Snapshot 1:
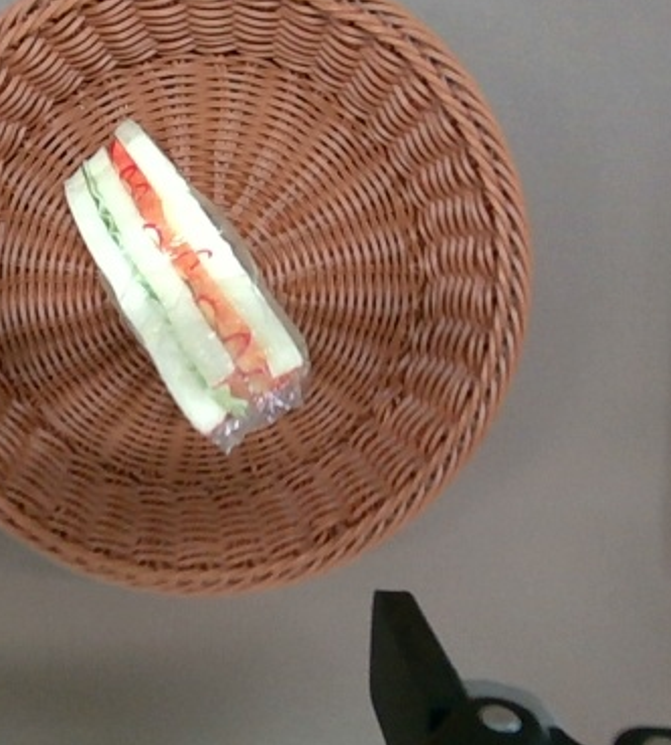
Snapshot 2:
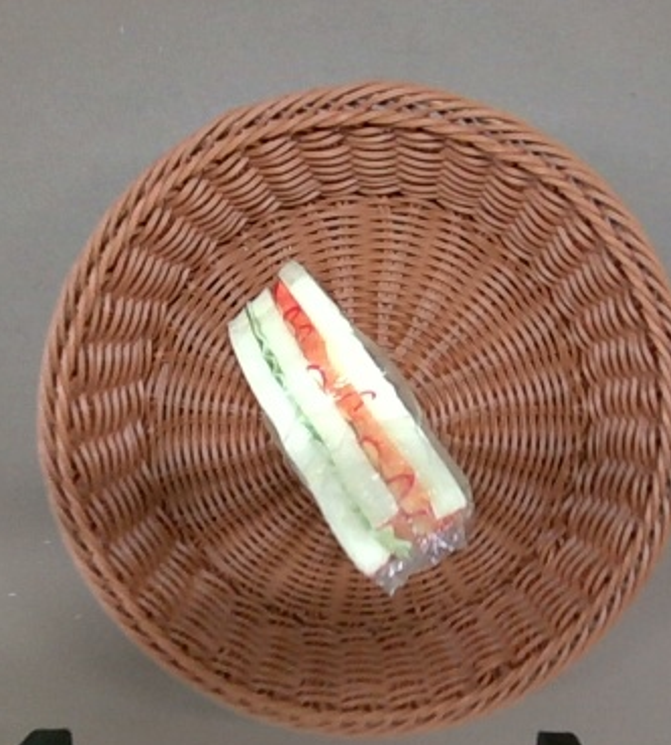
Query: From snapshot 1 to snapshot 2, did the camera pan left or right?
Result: left
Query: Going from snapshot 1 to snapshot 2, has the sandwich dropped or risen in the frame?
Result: dropped
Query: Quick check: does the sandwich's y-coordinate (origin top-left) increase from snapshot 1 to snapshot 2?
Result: yes
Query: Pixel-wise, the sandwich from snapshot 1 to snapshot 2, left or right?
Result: right
